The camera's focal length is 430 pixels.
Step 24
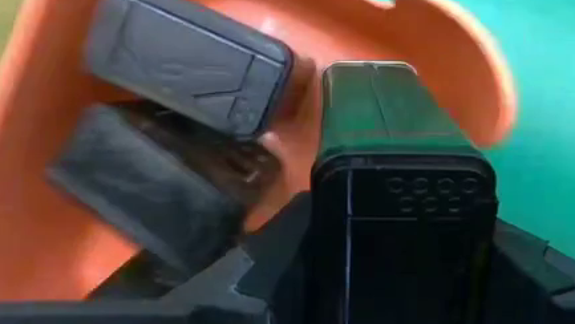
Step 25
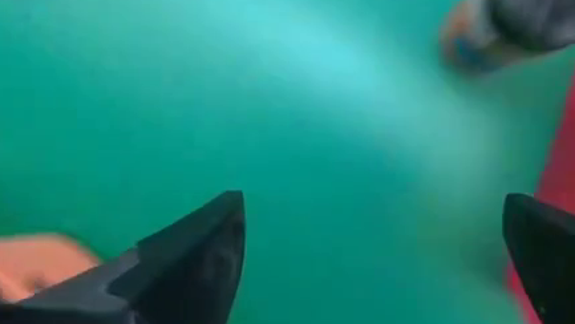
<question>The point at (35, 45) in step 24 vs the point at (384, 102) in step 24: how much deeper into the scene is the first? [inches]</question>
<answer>1.7 in</answer>
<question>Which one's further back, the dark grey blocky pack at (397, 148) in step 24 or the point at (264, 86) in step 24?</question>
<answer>The point at (264, 86) in step 24</answer>
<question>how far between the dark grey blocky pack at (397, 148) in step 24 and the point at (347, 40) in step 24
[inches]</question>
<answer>5.0 in</answer>
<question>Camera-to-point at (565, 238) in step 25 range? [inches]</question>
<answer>3.0 in</answer>
